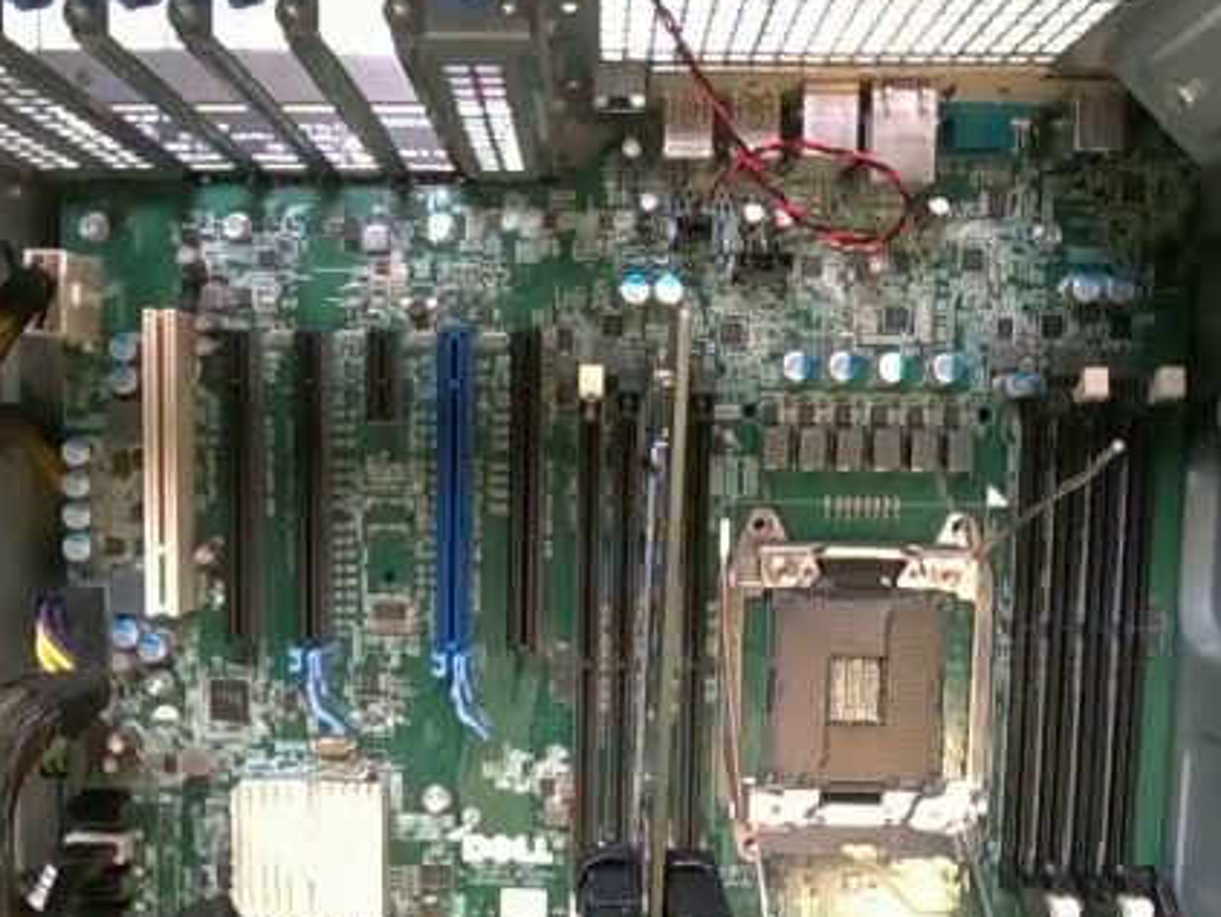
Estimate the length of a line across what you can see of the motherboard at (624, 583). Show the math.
Real span ≈ 31.0 cm
Opposite edges: (101, 603), (1174, 563)
Span in pixels = sqrt((1174 - 101)^2 + (603 - 563)^2) = 1074 px
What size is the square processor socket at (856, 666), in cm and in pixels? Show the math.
Real span ≈ 5.6 cm
Opposite edges: (856, 597), (856, 791)
Span in pixels = 791 - 597 = 194 px
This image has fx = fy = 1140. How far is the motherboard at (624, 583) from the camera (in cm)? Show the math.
Depth = focal length * real span / span in pixels = 1140 * 31.0 / 1074 = 32.9 cm
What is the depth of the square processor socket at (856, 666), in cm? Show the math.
Depth = focal length * real span / span in pixels = 1140 * 5.6 / 194 = 32.9 cm
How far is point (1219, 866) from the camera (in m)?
0.301
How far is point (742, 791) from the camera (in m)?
0.330
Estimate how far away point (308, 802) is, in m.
0.328
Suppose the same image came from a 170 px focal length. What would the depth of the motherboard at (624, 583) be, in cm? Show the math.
Depth = focal length * real span / span in pixels = 170 * 31.0 / 1074 = 4.9 cm
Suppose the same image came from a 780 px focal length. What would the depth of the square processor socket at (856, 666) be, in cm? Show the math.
Depth = focal length * real span / span in pixels = 780 * 5.6 / 194 = 22.5 cm
